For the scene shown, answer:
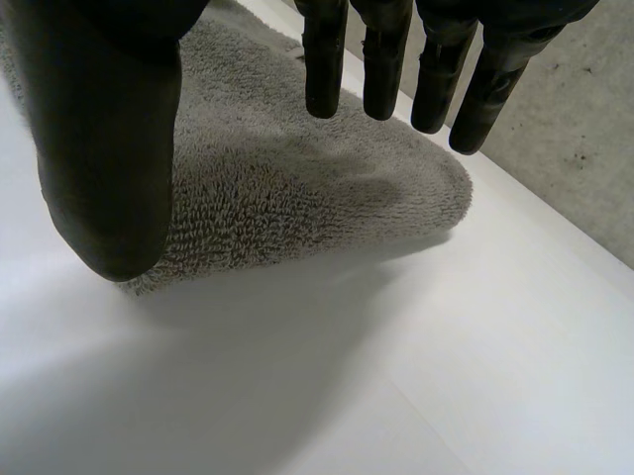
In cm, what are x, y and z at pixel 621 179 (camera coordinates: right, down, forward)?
(42.0, -7.5, 52.7)

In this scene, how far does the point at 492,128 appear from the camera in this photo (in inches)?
24.18

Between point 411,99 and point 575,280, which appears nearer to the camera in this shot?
point 575,280

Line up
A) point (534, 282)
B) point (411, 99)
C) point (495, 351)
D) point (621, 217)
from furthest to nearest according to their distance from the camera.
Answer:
point (411, 99)
point (621, 217)
point (534, 282)
point (495, 351)

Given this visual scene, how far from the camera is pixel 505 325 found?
1.127 feet

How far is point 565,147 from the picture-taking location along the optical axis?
0.561 meters

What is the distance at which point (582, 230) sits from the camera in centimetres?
56.3

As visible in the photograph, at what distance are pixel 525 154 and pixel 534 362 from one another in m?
0.380

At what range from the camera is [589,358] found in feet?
1.166

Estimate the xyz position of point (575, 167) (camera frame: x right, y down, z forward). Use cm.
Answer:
(37.7, -9.6, 55.7)

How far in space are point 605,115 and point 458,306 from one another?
40.0 centimetres

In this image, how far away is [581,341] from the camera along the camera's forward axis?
368mm

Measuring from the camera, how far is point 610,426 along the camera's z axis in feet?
1.017

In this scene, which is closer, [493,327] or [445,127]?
[493,327]

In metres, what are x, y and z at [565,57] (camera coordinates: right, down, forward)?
(0.352, -0.248, 0.541)

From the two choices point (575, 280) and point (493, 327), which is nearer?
point (493, 327)

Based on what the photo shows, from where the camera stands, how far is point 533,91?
572 millimetres

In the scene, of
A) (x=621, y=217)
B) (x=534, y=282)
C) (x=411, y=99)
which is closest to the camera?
(x=534, y=282)

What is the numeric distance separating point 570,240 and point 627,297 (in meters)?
0.092

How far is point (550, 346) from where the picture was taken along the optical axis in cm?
34.6

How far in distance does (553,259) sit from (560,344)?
137 millimetres

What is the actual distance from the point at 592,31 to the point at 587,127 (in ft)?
0.410

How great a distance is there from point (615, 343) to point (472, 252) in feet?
0.550
